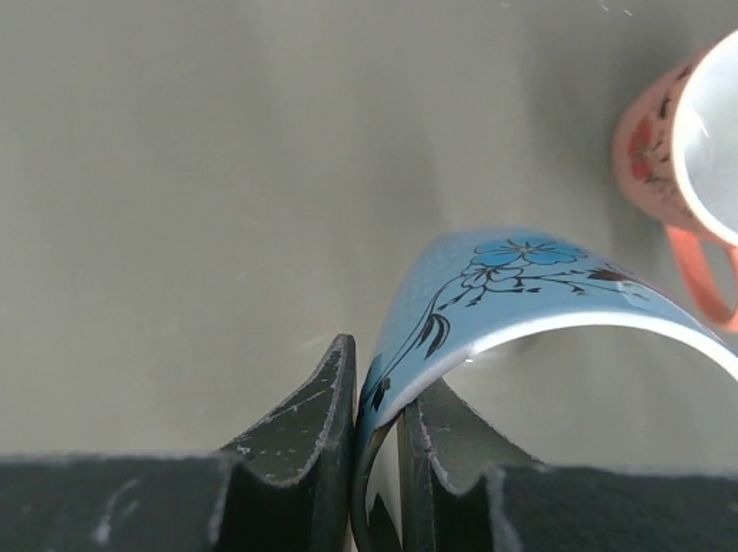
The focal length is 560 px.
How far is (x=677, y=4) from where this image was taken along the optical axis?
27.5 cm

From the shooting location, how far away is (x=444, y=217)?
29.7 centimetres

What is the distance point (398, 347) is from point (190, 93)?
236 millimetres

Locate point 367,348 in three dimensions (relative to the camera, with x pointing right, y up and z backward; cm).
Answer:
(-0.1, -4.0, -31.0)

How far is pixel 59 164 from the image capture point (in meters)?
0.306

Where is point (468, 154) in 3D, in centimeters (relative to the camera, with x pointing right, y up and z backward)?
(5.3, 6.4, -29.2)

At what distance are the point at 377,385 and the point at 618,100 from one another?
0.800 ft

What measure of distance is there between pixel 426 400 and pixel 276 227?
0.219 m

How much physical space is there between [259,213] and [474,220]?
116 mm

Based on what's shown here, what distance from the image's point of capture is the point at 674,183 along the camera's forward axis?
0.646 ft

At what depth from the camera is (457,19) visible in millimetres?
283

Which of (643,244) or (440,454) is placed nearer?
(440,454)

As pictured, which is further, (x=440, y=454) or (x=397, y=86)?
(x=397, y=86)

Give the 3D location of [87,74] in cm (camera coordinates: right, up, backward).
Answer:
(-14.8, 10.6, -29.8)

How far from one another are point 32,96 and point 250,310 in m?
0.162

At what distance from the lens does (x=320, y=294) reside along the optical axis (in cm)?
30.8

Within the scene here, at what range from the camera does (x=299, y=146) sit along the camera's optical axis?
0.974 feet

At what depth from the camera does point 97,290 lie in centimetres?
31.5

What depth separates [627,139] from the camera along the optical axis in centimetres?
24.3

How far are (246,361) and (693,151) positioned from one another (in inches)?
10.39
